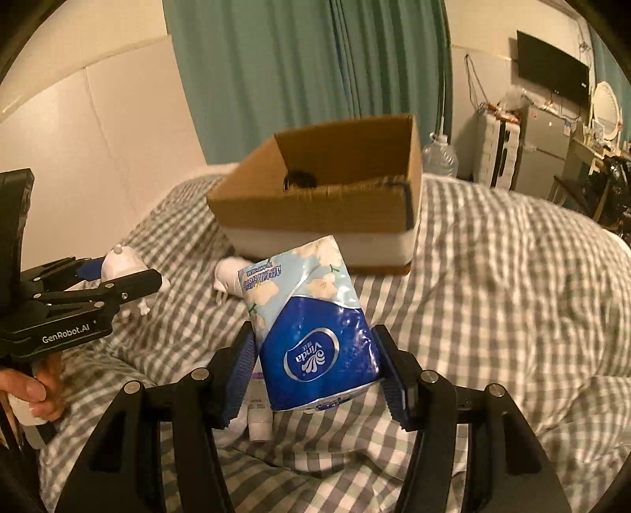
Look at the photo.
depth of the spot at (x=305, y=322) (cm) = 9.8
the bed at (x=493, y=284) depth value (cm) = 18.9
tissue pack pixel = (x=312, y=328)
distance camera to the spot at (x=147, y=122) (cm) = 51.7
